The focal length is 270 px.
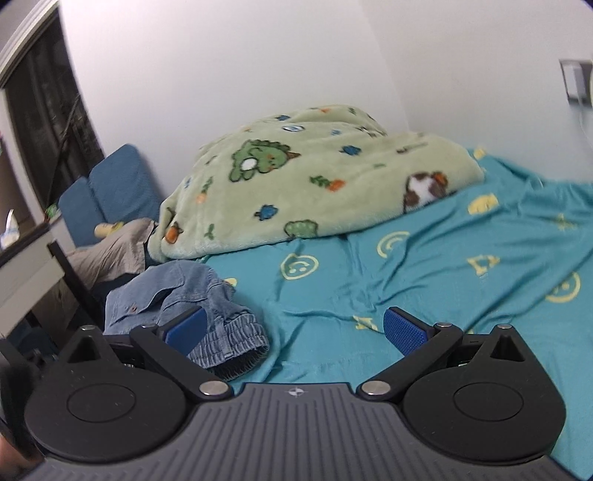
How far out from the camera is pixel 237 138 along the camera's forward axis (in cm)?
81.8

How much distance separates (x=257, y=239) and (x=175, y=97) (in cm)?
93.8

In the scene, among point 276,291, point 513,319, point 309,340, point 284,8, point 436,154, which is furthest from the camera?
point 284,8

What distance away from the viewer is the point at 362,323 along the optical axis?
33.1 cm

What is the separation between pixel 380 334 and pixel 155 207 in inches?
47.22

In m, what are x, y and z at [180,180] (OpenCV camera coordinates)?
(-0.569, -0.293, 1.238)

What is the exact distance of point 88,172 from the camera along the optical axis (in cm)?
119.0

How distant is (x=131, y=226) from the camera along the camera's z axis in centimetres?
96.8

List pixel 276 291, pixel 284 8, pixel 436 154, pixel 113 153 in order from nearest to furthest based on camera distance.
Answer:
pixel 276 291 → pixel 436 154 → pixel 284 8 → pixel 113 153

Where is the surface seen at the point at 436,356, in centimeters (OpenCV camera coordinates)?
(4.0, 3.4, 6.8)

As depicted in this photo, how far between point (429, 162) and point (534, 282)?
13.60 inches

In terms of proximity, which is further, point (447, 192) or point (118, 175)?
point (118, 175)

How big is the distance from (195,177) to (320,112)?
1.735ft

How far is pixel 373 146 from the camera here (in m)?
0.69

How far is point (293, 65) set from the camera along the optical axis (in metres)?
1.03

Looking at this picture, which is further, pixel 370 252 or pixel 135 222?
pixel 135 222

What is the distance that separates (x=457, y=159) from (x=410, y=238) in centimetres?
22.9

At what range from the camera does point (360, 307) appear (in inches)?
14.22

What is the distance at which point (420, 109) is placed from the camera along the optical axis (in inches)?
37.28

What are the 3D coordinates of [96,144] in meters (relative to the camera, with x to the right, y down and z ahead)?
(-1.123, -0.541, 1.171)

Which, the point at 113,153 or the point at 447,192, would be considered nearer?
the point at 447,192

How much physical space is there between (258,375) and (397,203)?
15.24 inches

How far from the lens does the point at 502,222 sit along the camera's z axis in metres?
0.35
